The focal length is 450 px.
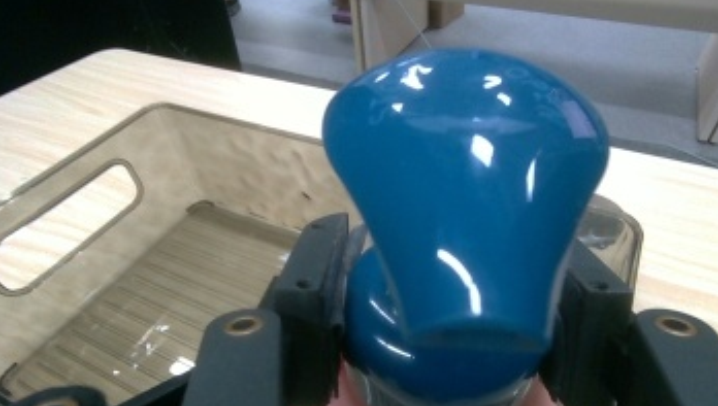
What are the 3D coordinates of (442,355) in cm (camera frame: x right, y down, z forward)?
(1.3, 2.4, 7.0)

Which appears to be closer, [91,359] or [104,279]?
[91,359]

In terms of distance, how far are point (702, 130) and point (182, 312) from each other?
1.606 metres

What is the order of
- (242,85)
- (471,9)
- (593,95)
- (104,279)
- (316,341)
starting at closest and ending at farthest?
(316,341) < (104,279) < (242,85) < (593,95) < (471,9)

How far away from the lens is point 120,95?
1.467 ft

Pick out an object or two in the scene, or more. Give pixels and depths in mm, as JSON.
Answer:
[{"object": "bin", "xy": [67, 227], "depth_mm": 312}]

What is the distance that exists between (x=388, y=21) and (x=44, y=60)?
1015mm

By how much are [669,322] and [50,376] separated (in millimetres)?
267

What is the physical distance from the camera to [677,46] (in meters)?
1.816

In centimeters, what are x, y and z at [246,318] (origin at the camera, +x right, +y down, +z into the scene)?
(-1.7, 1.8, 7.1)

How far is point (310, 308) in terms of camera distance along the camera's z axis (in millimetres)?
73

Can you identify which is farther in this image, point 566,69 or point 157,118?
point 566,69

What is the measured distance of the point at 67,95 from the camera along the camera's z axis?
1.495 ft

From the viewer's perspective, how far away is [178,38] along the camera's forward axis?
4.223 feet

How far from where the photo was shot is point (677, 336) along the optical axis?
6.1 cm

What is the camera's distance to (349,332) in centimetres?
7.8

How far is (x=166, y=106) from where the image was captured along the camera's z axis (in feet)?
0.870

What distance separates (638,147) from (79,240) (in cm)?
150.7
